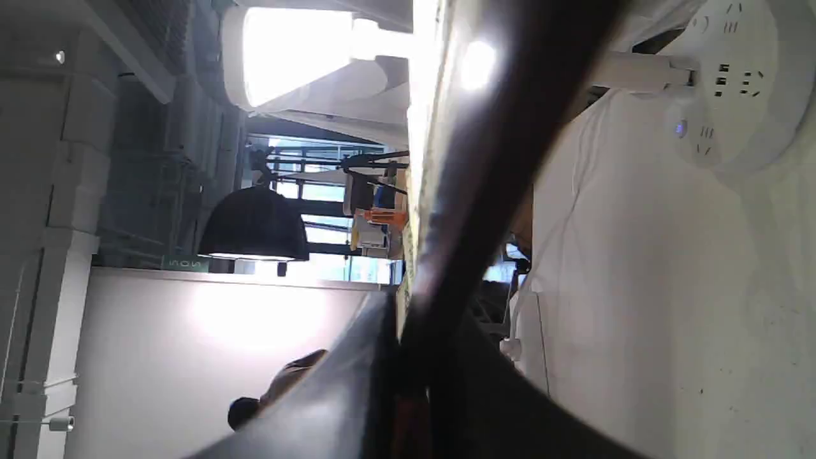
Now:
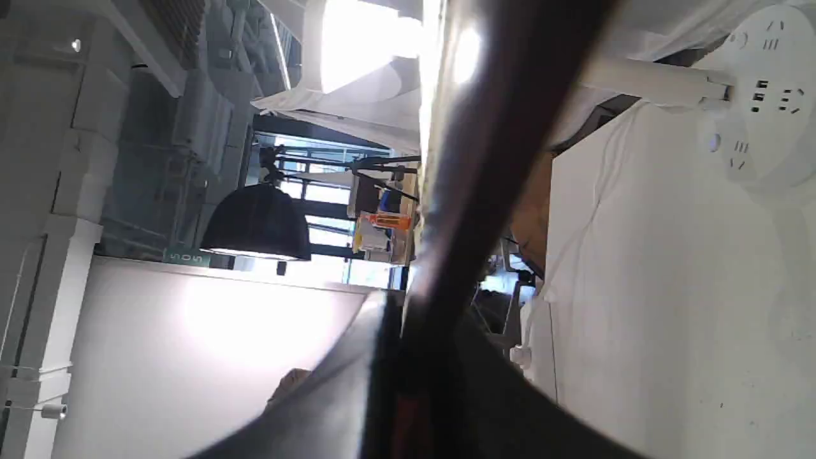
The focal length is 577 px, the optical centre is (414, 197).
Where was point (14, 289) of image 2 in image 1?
[15, 305]
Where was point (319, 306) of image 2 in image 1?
[320, 305]
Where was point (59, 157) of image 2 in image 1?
[51, 170]
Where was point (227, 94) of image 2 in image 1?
[217, 97]
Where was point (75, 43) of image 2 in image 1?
[59, 55]
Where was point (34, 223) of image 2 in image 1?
[30, 238]
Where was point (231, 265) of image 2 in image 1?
[231, 269]
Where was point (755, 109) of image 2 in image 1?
[718, 94]
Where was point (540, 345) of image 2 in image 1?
[529, 336]
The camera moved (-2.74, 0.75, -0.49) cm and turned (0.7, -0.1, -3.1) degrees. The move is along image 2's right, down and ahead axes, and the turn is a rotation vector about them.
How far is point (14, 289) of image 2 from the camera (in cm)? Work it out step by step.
In image 1: (15, 305)
Lens distortion: small
Corrected for the turn = (15, 305) rotated by (-0.7, 0.1, 3.1) degrees = (10, 290)
Parallax in x = 10 - 14 = -4 px, too small to triangulate
Estimated depth ~ 360.3 cm
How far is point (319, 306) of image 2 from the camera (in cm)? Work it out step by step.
In image 1: (320, 305)
Lens distortion: small
Corrected for the turn = (320, 305) rotated by (-0.7, 0.1, 3.1) degrees = (315, 307)
Parallax in x = 315 - 319 = -4 px, too small to triangulate
Estimated depth ~ 427.3 cm
